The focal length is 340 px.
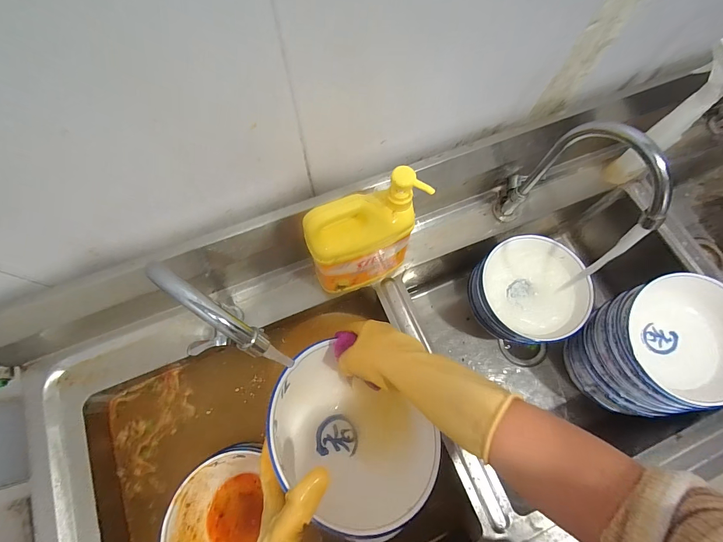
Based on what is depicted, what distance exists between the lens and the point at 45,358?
53.3cm

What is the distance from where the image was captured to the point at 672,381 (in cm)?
56.4

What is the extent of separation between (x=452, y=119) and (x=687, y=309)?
0.516 metres

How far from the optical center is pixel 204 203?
0.456 metres

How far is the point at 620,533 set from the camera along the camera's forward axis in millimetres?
231

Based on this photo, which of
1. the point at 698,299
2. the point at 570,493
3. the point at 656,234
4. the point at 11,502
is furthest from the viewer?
the point at 11,502

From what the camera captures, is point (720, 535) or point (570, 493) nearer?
point (720, 535)

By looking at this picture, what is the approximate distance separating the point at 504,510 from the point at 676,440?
30.1cm

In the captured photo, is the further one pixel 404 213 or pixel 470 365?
pixel 470 365

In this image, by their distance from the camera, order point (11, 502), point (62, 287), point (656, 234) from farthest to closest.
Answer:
point (11, 502), point (656, 234), point (62, 287)

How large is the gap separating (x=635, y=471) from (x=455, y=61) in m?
0.497

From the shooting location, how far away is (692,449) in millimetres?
525

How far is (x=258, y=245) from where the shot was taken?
511 mm

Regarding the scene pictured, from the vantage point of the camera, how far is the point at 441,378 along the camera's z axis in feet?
1.078

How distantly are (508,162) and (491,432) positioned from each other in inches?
18.38

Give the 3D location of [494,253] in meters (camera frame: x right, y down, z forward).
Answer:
(0.258, -0.033, 0.653)

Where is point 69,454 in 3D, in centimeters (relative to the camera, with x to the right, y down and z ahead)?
(-44.2, 27.8, 50.9)

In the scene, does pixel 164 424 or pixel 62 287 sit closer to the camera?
pixel 62 287

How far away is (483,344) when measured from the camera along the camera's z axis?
760 millimetres

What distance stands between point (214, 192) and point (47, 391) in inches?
17.07

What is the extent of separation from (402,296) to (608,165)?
492 mm

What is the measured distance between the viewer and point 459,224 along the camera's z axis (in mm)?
628

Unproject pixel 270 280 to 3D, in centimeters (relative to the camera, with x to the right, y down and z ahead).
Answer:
(-15.9, 1.6, 59.0)
